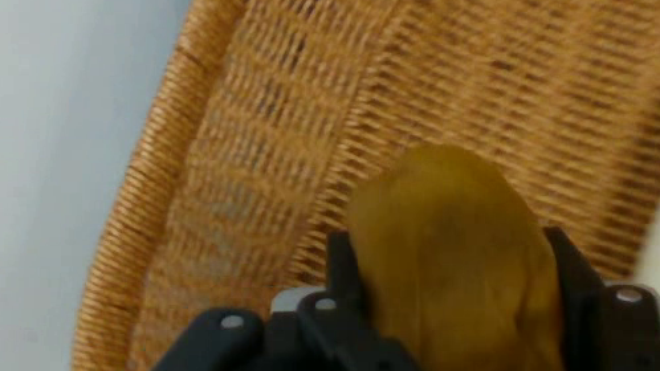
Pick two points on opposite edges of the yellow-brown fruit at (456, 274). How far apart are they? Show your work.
True span ≈ 3.9 cm
Edge pixels: (365, 288), (554, 260)
Apparent span = √((554 − 365)² + (288 − 260)²) = 191 px
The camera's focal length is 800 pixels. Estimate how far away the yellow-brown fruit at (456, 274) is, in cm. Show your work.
Distance from the camera = focal length × true span / apparent span = 800 × 3.9 / 191 = 16.3 cm
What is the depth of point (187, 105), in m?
0.296
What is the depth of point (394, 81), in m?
0.328
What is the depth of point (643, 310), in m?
0.137
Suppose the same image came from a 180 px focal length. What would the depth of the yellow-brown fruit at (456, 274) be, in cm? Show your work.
Distance from the camera = focal length × true span / apparent span = 180 × 3.9 / 191 = 3.7 cm
